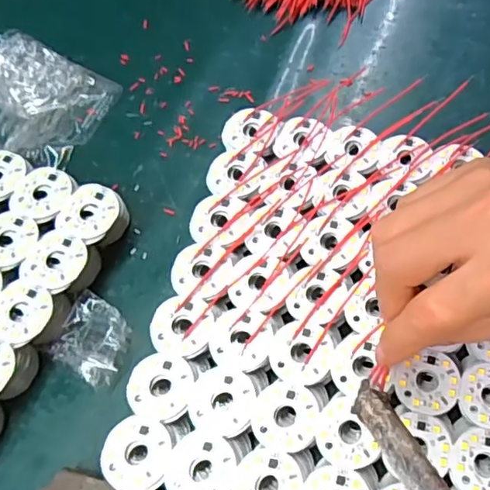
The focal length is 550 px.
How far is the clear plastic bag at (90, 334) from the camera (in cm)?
28.3
